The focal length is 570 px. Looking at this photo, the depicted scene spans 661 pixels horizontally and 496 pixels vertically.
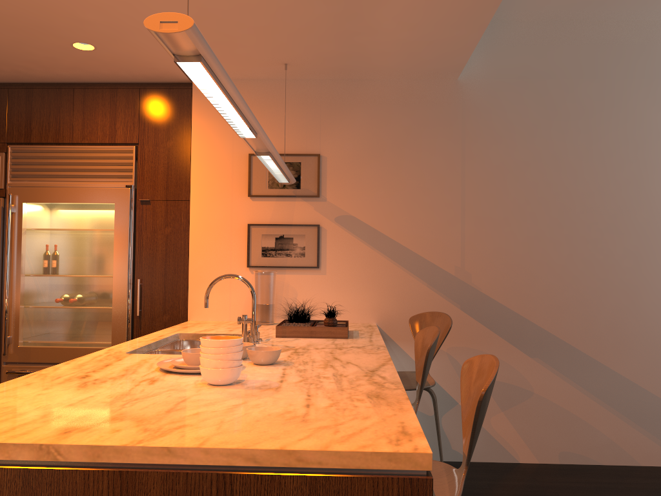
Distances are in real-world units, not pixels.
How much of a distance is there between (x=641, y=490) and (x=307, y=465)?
304 cm

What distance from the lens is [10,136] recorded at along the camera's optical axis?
13.4 feet

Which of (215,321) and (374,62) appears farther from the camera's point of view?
(215,321)

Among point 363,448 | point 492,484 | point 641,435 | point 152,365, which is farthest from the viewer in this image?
point 641,435

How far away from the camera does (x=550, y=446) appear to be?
12.6 ft

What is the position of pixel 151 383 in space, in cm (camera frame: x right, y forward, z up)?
(-57, 183, -44)

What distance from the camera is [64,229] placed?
13.2 feet

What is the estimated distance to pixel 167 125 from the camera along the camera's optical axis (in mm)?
4029

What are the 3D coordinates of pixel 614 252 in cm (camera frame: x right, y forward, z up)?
(191, 385, -3)

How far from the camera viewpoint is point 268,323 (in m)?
3.70

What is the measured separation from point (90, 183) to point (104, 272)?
24.9 inches

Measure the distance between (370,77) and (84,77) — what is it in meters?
1.99

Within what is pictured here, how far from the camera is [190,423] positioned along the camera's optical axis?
1.38 metres

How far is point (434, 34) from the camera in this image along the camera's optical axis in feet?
10.4

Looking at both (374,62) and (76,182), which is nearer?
(374,62)

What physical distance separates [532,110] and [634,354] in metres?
1.78

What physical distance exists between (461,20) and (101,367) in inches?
94.5

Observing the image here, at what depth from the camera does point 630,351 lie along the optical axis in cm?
383

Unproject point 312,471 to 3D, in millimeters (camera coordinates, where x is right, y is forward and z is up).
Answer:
(-39, 1205, -470)

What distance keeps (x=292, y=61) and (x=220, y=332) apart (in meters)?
1.74

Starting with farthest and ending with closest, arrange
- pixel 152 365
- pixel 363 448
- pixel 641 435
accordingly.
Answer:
pixel 641 435
pixel 152 365
pixel 363 448

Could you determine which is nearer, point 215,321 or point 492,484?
point 492,484

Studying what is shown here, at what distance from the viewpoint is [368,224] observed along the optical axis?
3920mm
